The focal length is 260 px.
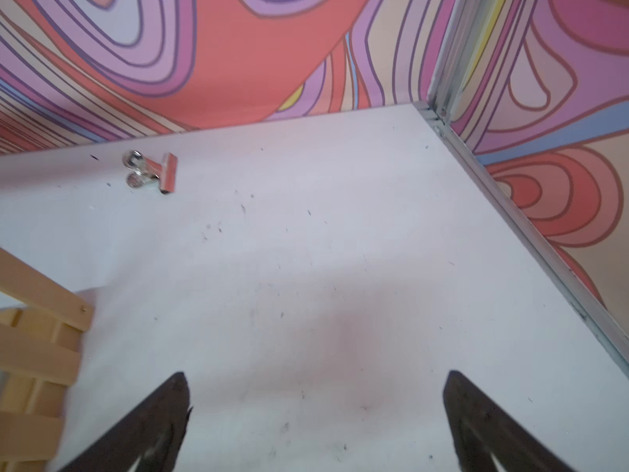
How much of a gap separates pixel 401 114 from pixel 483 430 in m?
0.415

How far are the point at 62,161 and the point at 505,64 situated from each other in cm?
59.1

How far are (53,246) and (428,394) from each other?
0.378 m

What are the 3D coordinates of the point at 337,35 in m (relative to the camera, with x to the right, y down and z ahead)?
(0.034, -0.265, 0.374)

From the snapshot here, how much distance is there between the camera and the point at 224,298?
23.9 centimetres

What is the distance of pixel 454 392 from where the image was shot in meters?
0.089

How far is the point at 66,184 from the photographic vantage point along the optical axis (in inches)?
13.13

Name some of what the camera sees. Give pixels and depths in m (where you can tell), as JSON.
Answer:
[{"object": "binder clip", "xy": [154, 171], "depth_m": 0.324}, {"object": "rack", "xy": [15, 326]}]

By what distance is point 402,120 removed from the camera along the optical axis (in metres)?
0.399

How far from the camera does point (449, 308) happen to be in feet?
0.751

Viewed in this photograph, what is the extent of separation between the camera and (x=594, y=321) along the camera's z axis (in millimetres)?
246

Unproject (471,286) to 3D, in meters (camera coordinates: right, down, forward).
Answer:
(0.145, 0.043, 0.241)

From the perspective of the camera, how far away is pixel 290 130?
0.391 metres

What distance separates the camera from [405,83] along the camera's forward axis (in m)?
0.436

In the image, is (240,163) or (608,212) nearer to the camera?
(608,212)

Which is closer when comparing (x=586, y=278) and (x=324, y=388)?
(x=324, y=388)

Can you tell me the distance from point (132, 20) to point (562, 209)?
542 mm

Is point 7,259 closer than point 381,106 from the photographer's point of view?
Yes
